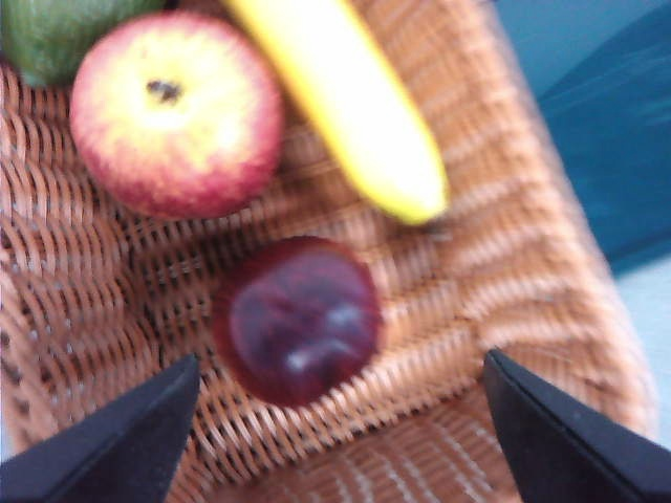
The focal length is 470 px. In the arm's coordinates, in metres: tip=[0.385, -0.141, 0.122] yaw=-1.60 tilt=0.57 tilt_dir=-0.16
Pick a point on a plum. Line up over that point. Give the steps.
Plum: at (297, 320)
Going straight down, the gripper lands at: (338, 363)
Offset right in the image ≈ -0.013 m
Offset up in the image ≈ 0.014 m
Image right, in the arm's axes = (cos(yaw), sin(yaw)) = (cos(-1.60), sin(-1.60)) = (-0.029, -1.000)
Image up, in the arm's axes = (-sin(yaw), cos(yaw)) = (1.000, -0.029)
Move = offset right · image right + offset up · image up = -0.013 · (-0.029, -1.000) + 0.014 · (1.000, -0.029) = (0.014, 0.013) m
New position = tip + move = (0.385, -0.141) + (0.014, 0.013) = (0.399, -0.128) m
Length of the move = √(0.014² + 0.013²) = 0.019 m
Lined up before moving (within 0.02 m)? 0.019 < 0.02, so yes
